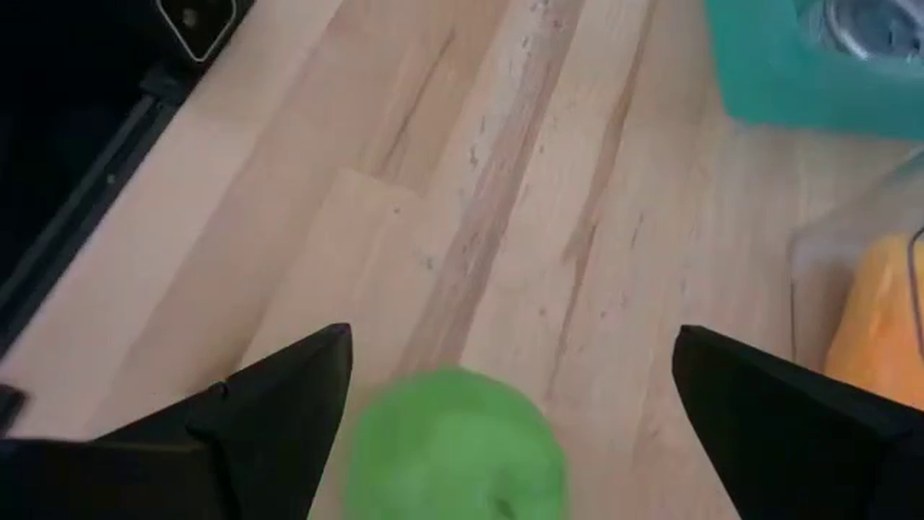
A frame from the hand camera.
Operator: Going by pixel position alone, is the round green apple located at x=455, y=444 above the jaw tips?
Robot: no
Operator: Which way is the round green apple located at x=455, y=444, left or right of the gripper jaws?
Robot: left
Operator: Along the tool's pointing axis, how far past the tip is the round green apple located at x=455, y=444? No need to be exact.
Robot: 7 cm
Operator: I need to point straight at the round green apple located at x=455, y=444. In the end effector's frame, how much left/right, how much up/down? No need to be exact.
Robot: left by 1 cm; down by 9 cm
